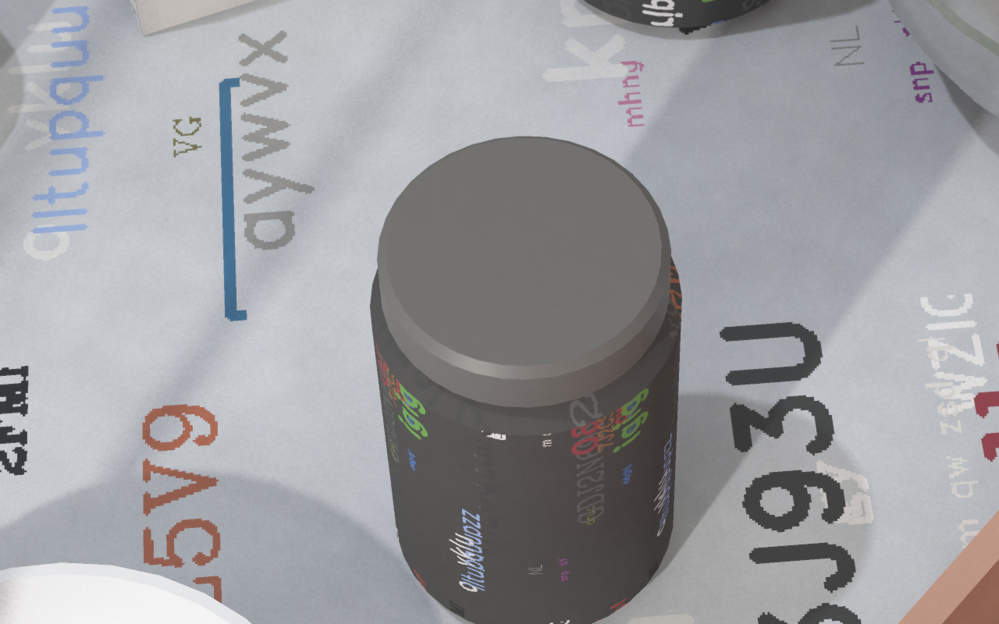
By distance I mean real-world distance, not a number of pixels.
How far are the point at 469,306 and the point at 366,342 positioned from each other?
0.138m

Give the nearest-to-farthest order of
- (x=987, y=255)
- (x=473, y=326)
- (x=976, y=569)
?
1. (x=473, y=326)
2. (x=976, y=569)
3. (x=987, y=255)

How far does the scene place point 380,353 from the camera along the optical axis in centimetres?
63.3

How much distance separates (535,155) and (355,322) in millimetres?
131

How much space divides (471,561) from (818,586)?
90 millimetres

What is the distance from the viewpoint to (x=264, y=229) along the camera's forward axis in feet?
2.527

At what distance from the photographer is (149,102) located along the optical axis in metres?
0.794

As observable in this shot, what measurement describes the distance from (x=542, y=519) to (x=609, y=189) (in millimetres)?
75

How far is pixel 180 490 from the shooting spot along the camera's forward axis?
2.391 feet

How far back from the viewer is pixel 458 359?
1.998 feet

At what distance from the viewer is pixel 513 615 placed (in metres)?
0.690

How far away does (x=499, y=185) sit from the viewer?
24.86 inches

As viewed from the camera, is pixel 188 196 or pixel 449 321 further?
pixel 188 196

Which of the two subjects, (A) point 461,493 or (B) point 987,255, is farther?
(B) point 987,255

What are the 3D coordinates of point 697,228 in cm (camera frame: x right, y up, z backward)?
(5.1, 2.2, -76.6)

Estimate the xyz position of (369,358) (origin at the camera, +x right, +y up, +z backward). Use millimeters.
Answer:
(-33, -12, -748)

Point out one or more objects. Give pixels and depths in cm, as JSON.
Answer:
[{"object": "jar", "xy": [529, 381], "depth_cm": 60.8}]

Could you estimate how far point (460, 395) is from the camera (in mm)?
622
